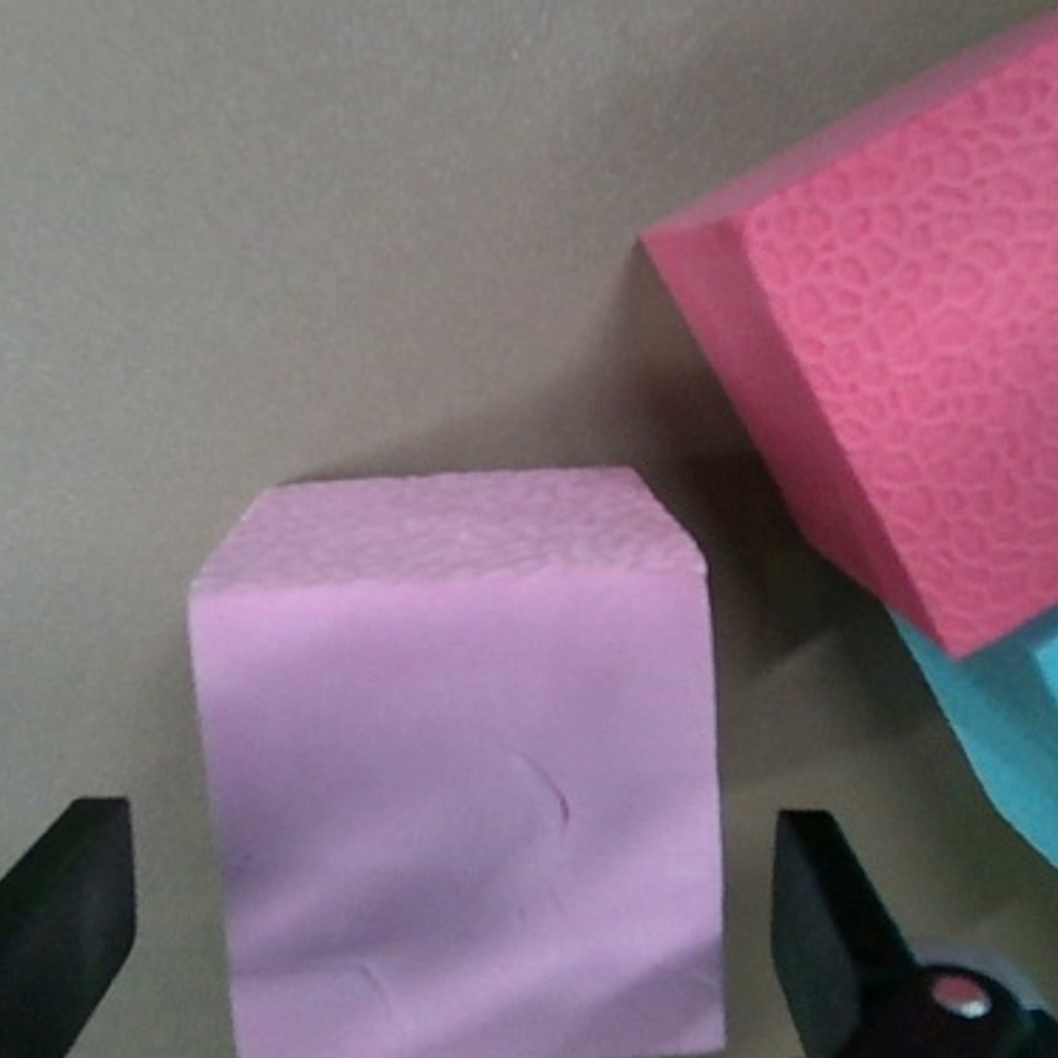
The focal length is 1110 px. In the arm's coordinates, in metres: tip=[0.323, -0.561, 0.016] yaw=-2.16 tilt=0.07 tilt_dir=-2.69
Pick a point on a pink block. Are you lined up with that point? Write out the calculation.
Pink block: pixel (453, 669)
Where the gripper would land: (454, 864)
Error right in the picture ~ 0.001 m
Error up in the picture ~ 0.042 m
Picture right, in the arm's axes = (cos(yaw), sin(yaw)) = (cos(-2.16), sin(-2.16)) = (-0.556, -0.831)
Picture up, in the arm's axes = (-sin(yaw), cos(yaw)) = (0.831, -0.556)
Move = error right * picture right + error up * picture up = 0.001 * (-0.556, -0.831) + 0.042 * (0.831, -0.556) = (0.034, -0.024) m
New position = tip + move = (0.323, -0.561) + (0.034, -0.024) = (0.357, -0.585) m
Length of the move = sqrt(0.034**2 + (-0.024)**2) = 0.042 m
Lined up (within 0.02 m)? 0.042 >= 0.02, so no
